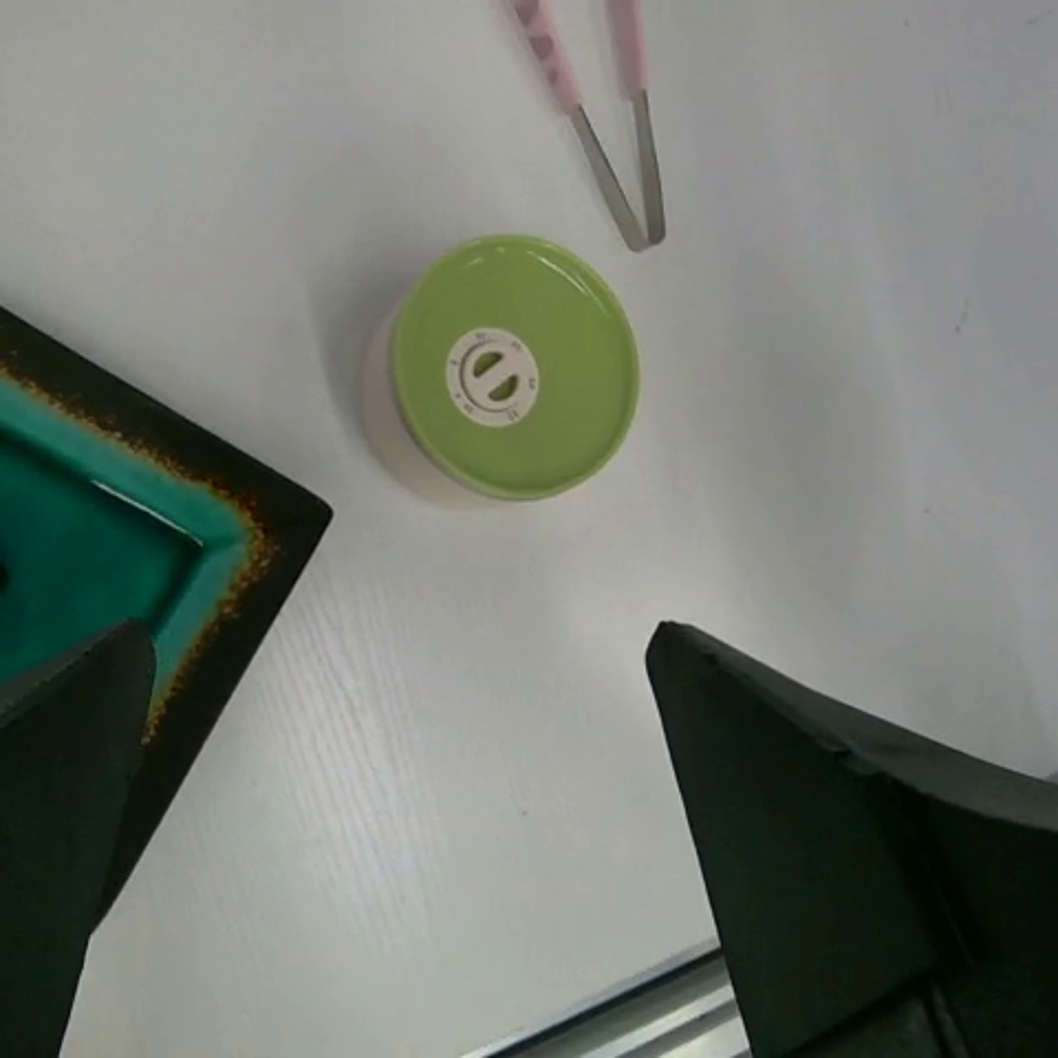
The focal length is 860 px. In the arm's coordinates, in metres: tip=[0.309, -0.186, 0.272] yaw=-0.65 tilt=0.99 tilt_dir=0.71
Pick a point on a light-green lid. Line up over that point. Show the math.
Light-green lid: at (514, 358)
Going straight down, the gripper lands at: (242, 629)
Gap right in the image: about 0.105 m
Gap up in the image: about 0.116 m
Image right, in the arm's axes = (cos(yaw), sin(yaw)) = (cos(-0.65), sin(-0.65)) = (0.796, -0.605)
Image up, in the arm's axes = (-sin(yaw), cos(yaw)) = (0.605, 0.796)
Move = gap right * image right + gap up * image up = 0.105 * (0.796, -0.605) + 0.116 * (0.605, 0.796) = (0.154, 0.029) m
Target = tip + move = (0.309, -0.186) + (0.154, 0.029) = (0.463, -0.157) m
Distance to move = sqrt(0.154^2 + 0.029^2) = 0.157 m
Lined up before moving (within 0.02 m)? 0.157 >= 0.02, so no
